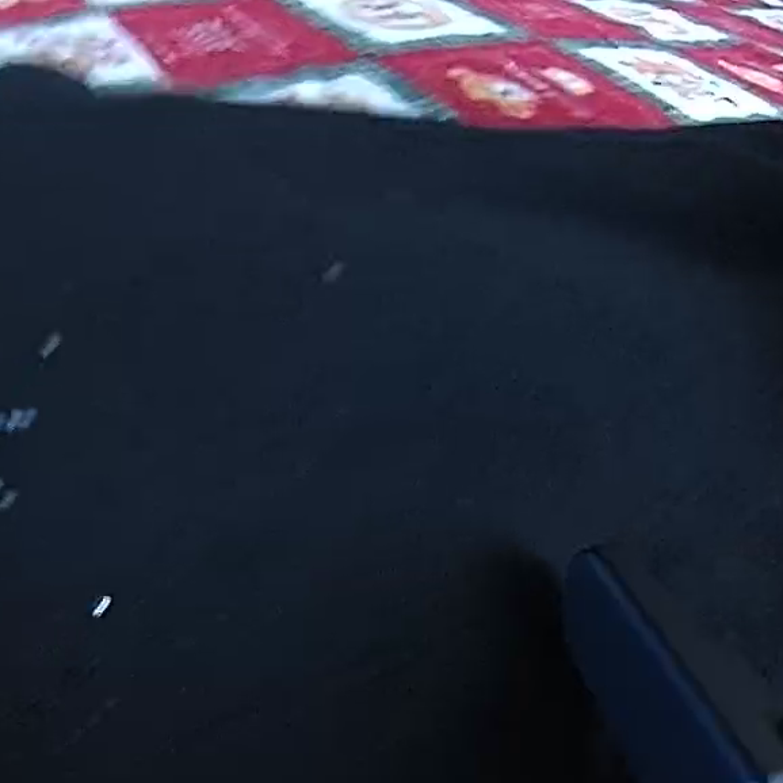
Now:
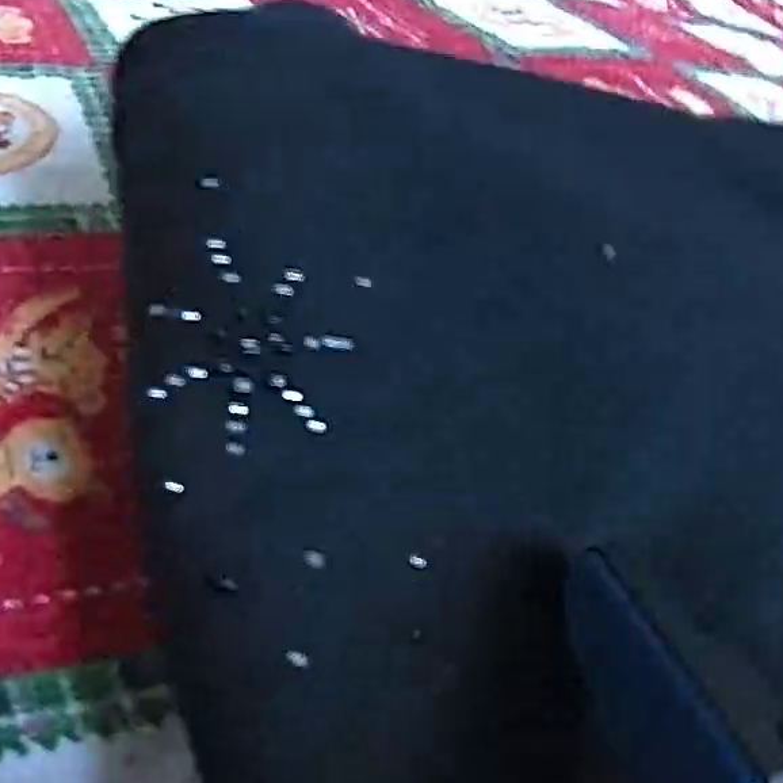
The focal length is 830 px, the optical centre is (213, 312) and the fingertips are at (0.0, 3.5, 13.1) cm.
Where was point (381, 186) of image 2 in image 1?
[85, 246]
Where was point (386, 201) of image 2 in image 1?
[89, 261]
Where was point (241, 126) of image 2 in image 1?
out of view
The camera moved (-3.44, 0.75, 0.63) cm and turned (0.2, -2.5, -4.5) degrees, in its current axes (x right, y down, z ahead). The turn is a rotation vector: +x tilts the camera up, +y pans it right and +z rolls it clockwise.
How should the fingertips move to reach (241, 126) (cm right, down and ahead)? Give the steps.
Same point in image 1: out of view, so can't triangulate
Depth ≈ 14.4 cm
Right of the camera = (x - centre x) * depth / focal length = (241 - 213) * 14.4 / 830 = 0.5 cm
Down from the camera = (y - centre y) * depth / focal length = (126 - 312) * 14.4 / 830 = -3.2 cm
Offset = (right, down, depth) - fingertips = (0.5, -3.2, 14.4) - (0.0, 3.5, 13.1) = (0.5, -6.7, 1.3) cm
Is that point where the fingertips would close? no
